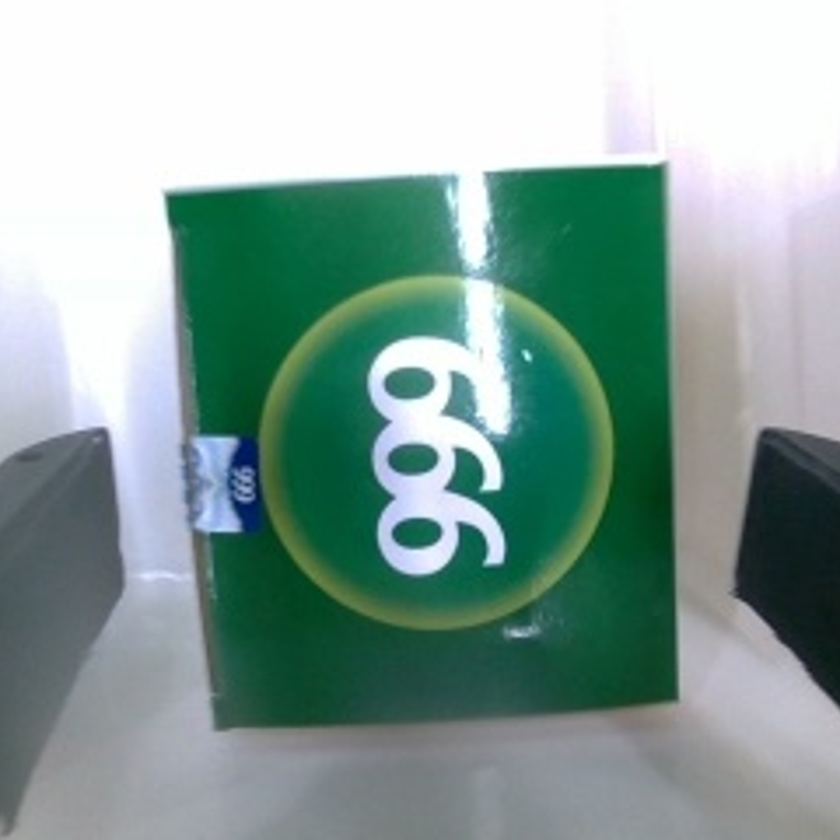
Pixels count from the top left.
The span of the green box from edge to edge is 8 centimeters.
